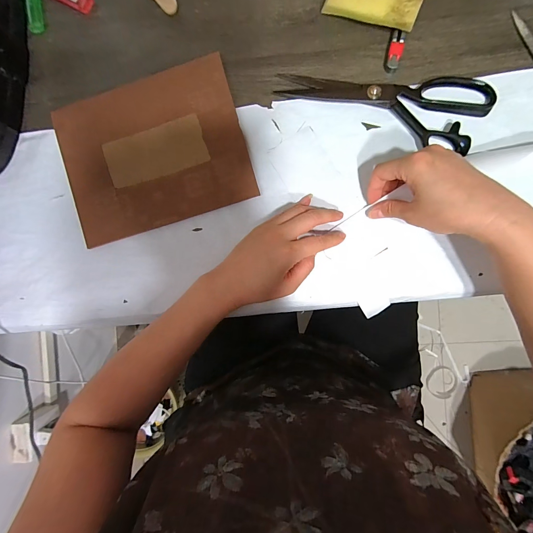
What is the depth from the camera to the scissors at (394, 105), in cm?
34.6
